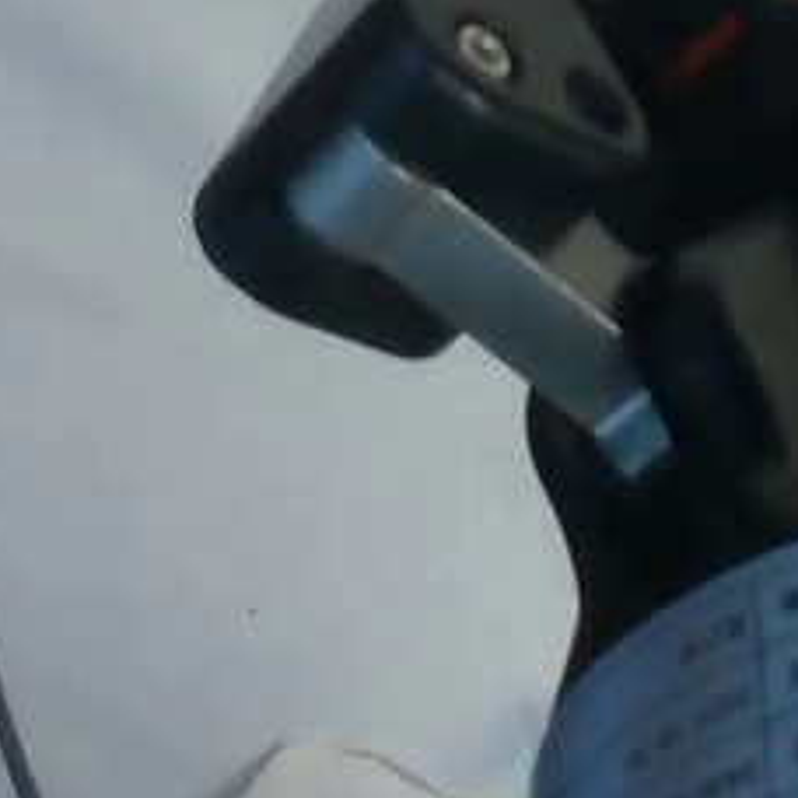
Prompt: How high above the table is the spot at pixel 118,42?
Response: 0 mm.

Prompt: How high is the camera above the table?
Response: 520 mm.

